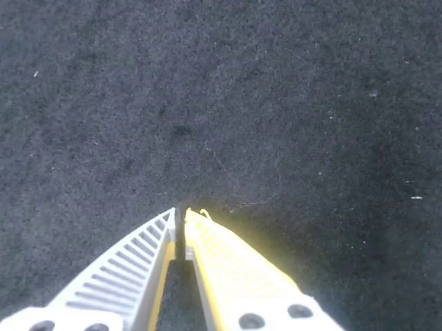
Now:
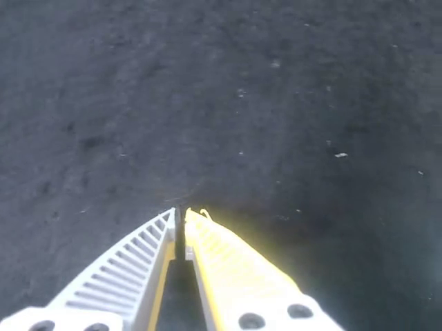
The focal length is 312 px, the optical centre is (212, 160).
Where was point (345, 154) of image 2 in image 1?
[423, 198]
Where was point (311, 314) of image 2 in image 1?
on the gripper
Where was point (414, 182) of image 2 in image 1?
out of view
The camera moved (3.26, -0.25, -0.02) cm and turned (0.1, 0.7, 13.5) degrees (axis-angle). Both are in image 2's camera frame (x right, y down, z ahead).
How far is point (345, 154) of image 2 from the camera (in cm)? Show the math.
Match in image 1: (423, 198)
Lens distortion: small
Without the rotation = (423, 198) rotated by (-0.1, -0.7, -13.5) degrees = (421, 149)
Shift in x = 421 - 345 = 76 px
Pixels from centre = 421 - 212 = 209 px
Depth = (focal length * move right - pixels from centre * move ahead) / shift = (312 * 3.26 - 209 * (-0.02)) / 76 = (1017.12 - (-4.18)) / 76 = 1021.3 / 76 = 13.4 cm
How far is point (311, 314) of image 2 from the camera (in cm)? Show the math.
Match in image 1: it moves with the camera, so can't triangulate
Depth by eye ≈ 7.3 cm
